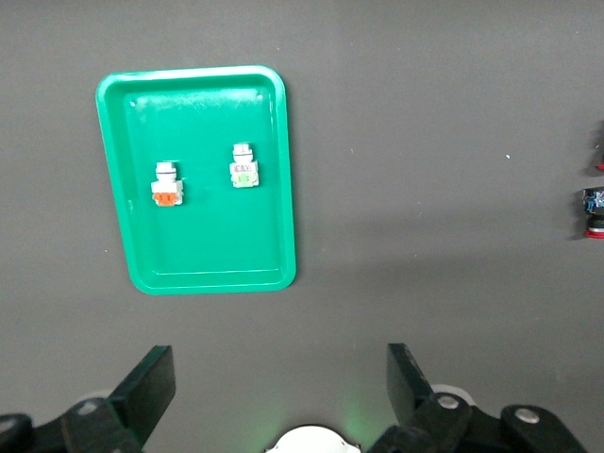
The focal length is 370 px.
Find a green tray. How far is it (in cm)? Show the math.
Position in the image: (225, 241)
Edges: (189, 69), (202, 293)
Size in the image = sqrt((202 - 189)^2 + (293 - 69)^2) = 224 px
Physical size: about 33.3 cm
Distance from the camera = focal length * physical size / size in the image = 370 * 33.3 / 224 = 55.0 cm
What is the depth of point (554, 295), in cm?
60.4
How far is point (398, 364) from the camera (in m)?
0.133
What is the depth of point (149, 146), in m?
0.547
